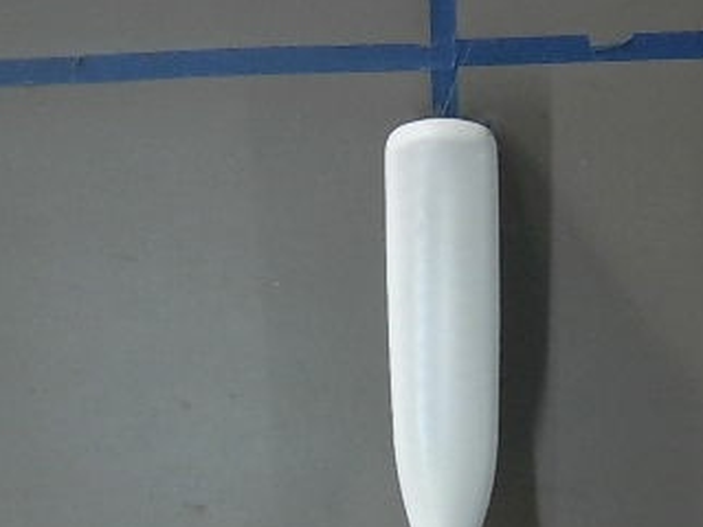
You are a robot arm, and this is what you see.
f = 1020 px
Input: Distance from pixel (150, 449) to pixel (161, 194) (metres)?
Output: 0.11
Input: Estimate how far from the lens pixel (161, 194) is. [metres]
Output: 0.41
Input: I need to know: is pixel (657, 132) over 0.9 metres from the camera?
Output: no
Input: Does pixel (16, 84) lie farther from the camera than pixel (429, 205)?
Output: yes
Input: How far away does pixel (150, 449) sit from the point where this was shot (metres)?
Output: 0.43
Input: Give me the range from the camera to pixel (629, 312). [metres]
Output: 0.39
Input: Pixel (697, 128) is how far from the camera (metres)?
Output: 0.38
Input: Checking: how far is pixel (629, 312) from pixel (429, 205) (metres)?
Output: 0.10
